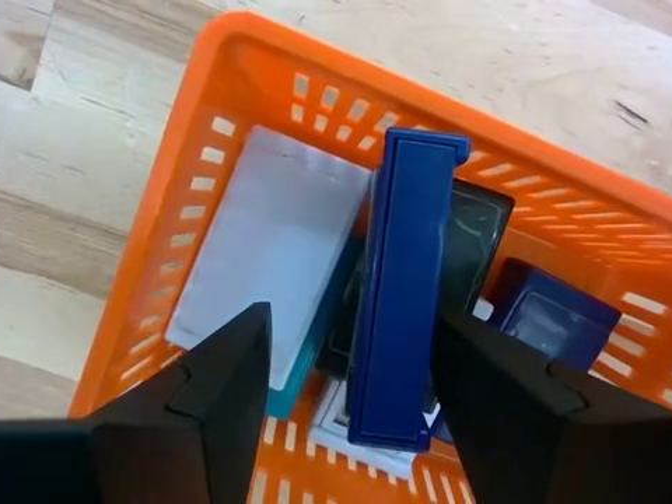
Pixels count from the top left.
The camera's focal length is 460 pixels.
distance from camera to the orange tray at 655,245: 13 cm
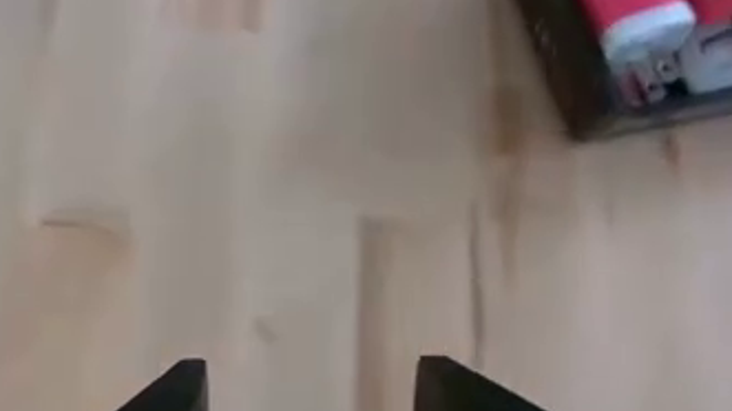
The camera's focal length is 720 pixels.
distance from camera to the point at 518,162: 31 cm
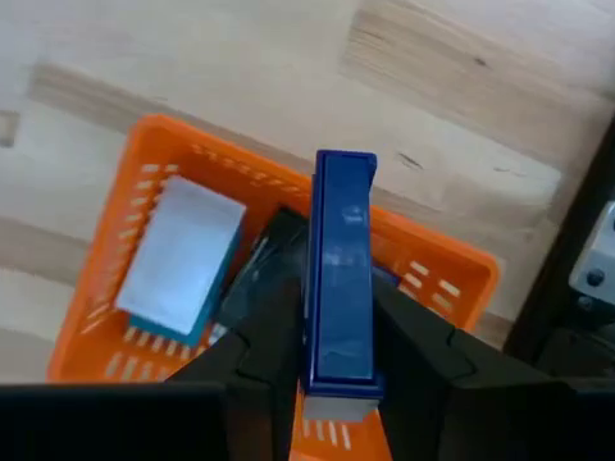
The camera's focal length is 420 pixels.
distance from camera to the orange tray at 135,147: 14 cm
